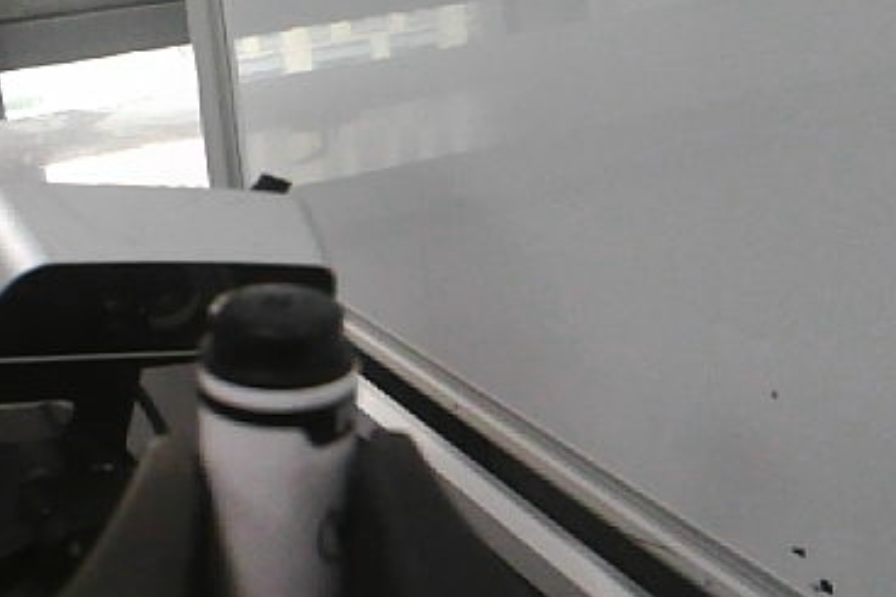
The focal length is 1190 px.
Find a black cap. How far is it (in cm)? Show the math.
Position in the image: (276, 335)
Edge pixels: (208, 336), (342, 336)
Apparent size = 342 - 208 = 134 px
Actual size ≈ 1.3 cm
Depth = focal length × actual size / apparent size = 1190 × 1.3 / 134 = 11.5 cm
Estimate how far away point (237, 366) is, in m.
0.108
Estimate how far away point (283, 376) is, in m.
0.107
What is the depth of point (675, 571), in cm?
40.7
